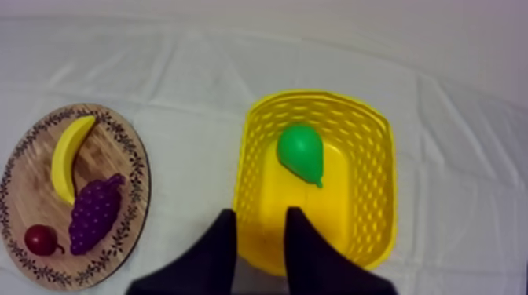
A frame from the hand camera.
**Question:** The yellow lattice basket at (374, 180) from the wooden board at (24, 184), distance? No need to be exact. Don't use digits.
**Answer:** fifty-five centimetres

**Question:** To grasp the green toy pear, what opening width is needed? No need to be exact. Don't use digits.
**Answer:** six centimetres

